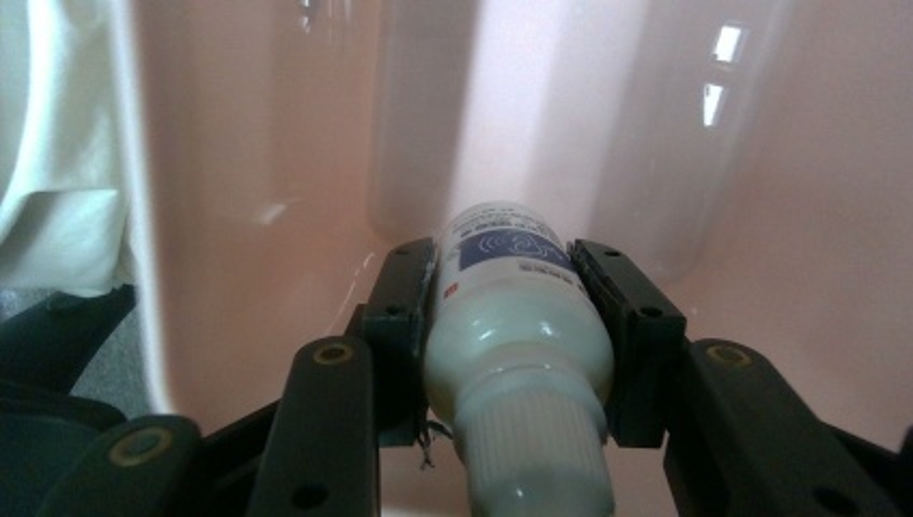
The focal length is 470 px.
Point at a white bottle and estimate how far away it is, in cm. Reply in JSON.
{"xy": [517, 350], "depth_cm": 7.0}
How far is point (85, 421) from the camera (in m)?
0.25
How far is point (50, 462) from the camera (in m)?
0.26
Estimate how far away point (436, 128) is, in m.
0.18
